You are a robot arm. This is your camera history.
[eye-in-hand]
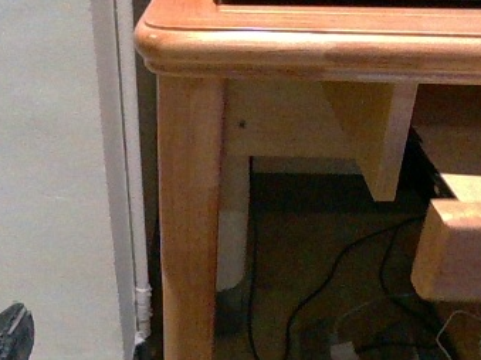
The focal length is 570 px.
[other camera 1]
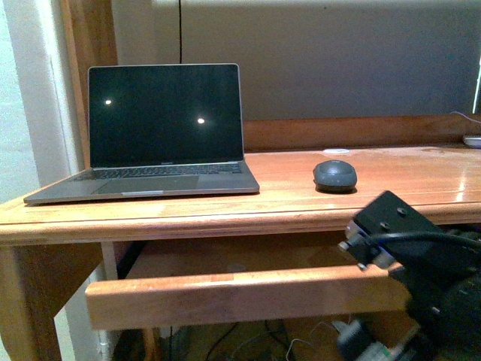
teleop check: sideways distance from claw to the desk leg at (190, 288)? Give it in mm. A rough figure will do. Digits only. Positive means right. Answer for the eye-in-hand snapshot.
-20
